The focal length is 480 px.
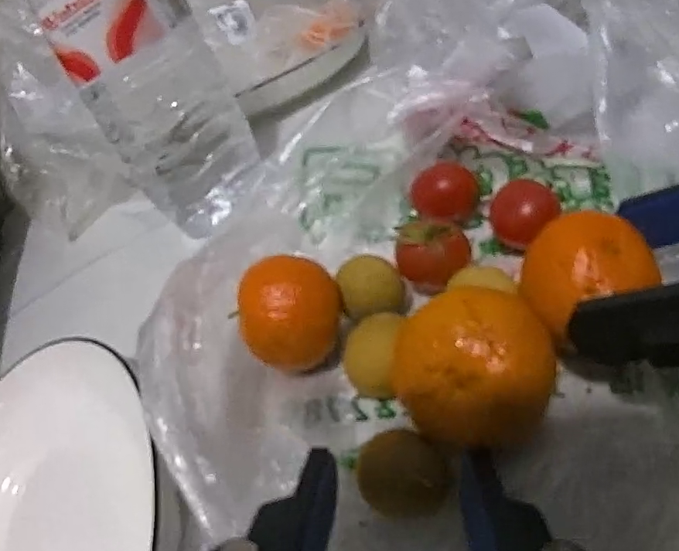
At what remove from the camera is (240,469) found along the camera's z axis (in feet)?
0.45

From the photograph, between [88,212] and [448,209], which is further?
[88,212]

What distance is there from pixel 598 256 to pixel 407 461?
3.00 inches

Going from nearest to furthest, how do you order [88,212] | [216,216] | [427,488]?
1. [427,488]
2. [216,216]
3. [88,212]

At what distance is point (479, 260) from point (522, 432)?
0.266ft

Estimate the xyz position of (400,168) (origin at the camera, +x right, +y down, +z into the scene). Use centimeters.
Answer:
(2.6, -4.8, 20.5)

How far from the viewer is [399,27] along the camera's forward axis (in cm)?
19.8

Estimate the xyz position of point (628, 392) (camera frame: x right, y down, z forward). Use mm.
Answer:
(89, 34, 123)

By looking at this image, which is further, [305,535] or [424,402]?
[424,402]

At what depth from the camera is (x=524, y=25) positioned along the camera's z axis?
6.62 inches

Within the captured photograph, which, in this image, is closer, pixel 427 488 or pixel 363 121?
pixel 427 488

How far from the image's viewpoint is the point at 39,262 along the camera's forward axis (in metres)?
0.34

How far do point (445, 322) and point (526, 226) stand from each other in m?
0.07

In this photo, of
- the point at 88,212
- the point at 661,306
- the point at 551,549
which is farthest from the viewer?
the point at 88,212

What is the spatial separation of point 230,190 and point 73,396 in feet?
0.43

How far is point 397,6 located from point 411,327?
156 millimetres

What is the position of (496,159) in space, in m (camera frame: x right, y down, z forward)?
(0.069, -0.055, 0.204)

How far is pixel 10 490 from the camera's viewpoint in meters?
0.18

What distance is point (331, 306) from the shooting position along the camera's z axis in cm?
15.1

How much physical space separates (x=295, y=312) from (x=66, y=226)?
28.7cm

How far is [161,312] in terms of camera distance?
0.452ft

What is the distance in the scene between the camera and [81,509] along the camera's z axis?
15.6 centimetres

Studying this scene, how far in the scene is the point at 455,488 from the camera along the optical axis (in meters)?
0.12
